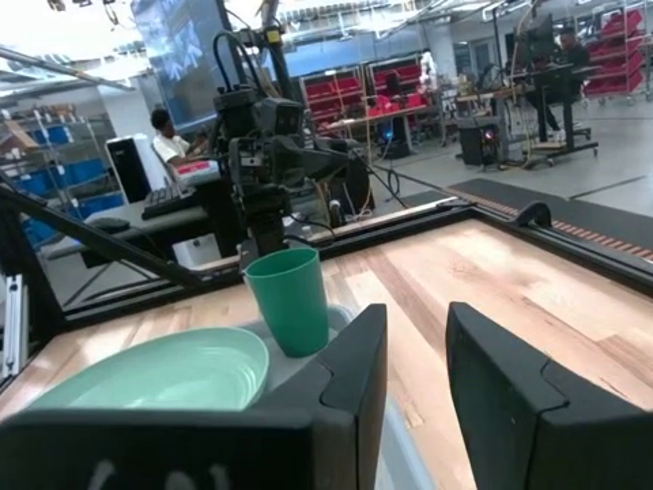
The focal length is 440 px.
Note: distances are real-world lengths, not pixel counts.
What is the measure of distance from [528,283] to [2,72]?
229.59 inches

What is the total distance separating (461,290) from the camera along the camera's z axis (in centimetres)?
55.4

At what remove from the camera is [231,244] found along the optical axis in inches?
51.68

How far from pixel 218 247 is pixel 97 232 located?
22.02 inches

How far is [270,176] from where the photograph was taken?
1.911ft

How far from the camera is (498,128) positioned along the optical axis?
5.51m

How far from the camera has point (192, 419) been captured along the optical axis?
0.119 feet

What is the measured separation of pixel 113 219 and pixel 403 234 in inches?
32.98

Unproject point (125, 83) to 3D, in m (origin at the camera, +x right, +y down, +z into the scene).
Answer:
(-2.180, -1.770, 5.079)

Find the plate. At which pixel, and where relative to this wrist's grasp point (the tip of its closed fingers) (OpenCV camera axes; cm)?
(159,379), offset (-21.0, 13.3, 41.4)

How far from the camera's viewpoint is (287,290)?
1.506 feet

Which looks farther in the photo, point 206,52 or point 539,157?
point 539,157

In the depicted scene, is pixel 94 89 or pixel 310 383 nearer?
pixel 310 383

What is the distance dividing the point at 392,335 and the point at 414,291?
11.1 cm

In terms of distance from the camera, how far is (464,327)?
0.09 m

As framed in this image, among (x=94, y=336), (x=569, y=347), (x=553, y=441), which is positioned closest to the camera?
(x=553, y=441)

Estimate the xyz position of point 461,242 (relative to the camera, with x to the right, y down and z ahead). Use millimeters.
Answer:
(228, -3, 717)

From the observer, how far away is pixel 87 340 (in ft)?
2.40
